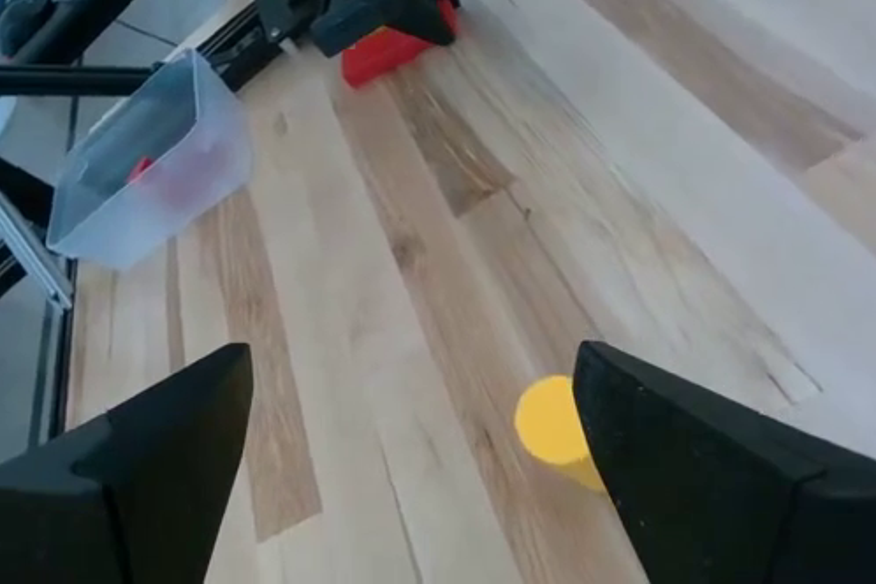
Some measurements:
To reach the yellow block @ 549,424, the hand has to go right.
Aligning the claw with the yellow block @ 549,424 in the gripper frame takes 5.3 cm right and 6.1 cm down.
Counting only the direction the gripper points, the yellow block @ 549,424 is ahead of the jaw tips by 6.6 cm.
